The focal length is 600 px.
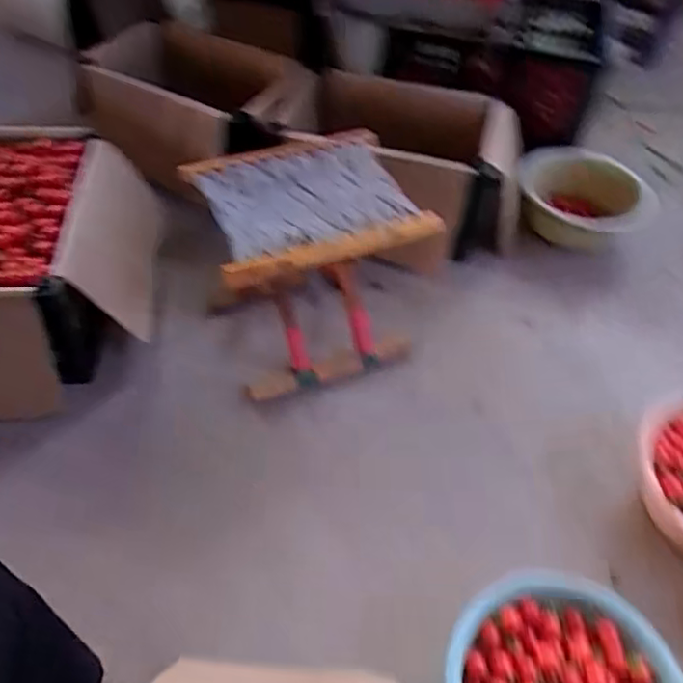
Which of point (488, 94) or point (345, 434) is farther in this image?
point (488, 94)

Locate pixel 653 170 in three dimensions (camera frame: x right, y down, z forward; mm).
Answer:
(780, -428, 1502)

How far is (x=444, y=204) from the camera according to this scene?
3.760 feet

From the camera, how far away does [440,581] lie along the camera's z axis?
0.874 m

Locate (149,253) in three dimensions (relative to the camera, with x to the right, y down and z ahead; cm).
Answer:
(-33.8, -15.5, 105.6)

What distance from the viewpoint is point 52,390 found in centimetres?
90.6

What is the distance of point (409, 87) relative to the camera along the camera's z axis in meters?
1.230

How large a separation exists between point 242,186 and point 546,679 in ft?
2.389

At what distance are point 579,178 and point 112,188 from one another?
2.966ft

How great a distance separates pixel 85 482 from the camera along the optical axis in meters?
0.881

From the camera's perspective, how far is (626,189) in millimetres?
1211

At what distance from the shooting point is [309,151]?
0.926 meters

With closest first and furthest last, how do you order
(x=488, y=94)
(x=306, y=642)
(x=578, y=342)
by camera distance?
(x=306, y=642) < (x=578, y=342) < (x=488, y=94)

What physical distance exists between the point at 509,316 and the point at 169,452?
67.1 centimetres

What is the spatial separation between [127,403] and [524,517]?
622 mm

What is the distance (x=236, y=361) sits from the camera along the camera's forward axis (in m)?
1.000

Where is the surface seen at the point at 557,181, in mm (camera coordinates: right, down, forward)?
(444, -329, 1239)

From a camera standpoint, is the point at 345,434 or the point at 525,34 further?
the point at 525,34

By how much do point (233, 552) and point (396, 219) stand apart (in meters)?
0.541

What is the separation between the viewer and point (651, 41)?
5.960 feet

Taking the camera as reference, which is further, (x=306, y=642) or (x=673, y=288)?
(x=673, y=288)

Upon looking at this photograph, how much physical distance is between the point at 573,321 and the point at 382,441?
48.8 cm

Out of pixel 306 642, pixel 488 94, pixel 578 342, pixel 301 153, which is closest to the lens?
pixel 306 642
